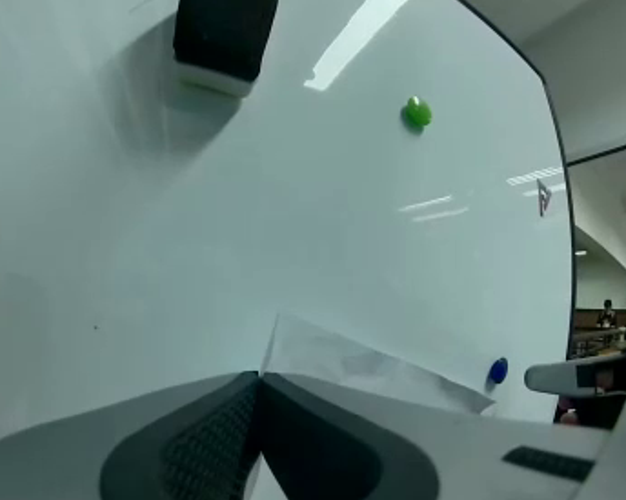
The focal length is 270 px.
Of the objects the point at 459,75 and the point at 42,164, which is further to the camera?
the point at 459,75

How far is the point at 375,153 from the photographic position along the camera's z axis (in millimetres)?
217

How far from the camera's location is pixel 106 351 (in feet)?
0.404

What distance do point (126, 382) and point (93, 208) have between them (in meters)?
0.105

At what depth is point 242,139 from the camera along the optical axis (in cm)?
16.8

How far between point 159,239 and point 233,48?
123mm

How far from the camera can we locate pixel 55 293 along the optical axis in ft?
0.367

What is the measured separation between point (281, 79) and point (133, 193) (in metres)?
0.135

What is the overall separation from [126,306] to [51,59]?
0.588ft

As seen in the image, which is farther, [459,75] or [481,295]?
[459,75]

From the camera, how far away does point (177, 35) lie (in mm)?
117

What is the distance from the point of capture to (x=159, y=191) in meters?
0.143

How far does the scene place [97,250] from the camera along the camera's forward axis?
125 mm

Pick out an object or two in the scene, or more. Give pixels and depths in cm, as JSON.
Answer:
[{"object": "sheet", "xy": [379, 373], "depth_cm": 20.2}]

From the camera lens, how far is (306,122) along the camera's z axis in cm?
19.1

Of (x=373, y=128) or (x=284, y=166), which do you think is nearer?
(x=284, y=166)

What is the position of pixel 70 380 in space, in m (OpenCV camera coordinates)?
(-0.135, 0.078, 0.111)

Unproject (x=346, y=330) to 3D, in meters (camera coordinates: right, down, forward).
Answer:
(0.024, 0.056, 0.193)
